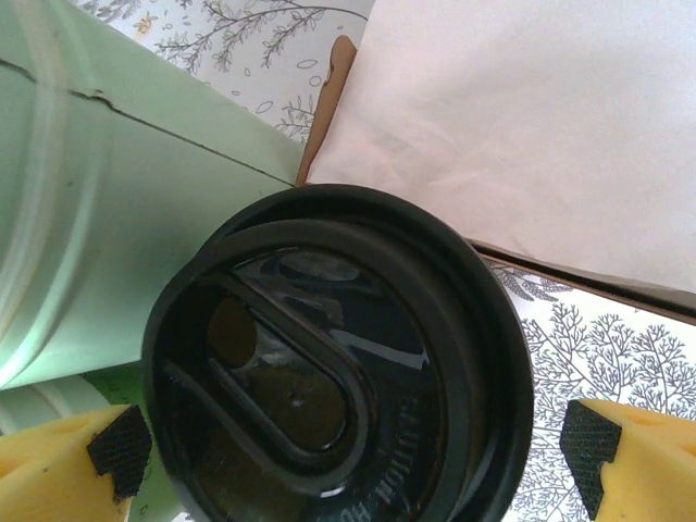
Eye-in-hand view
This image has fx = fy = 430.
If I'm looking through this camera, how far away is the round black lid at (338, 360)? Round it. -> 0.08 meters
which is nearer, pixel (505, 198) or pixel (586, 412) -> pixel (586, 412)
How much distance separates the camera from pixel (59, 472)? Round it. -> 0.07 meters
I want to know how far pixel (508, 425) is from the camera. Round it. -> 0.08 meters
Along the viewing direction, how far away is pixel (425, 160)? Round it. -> 0.15 meters
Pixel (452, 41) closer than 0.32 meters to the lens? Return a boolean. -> true
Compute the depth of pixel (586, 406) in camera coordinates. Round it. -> 0.09 meters
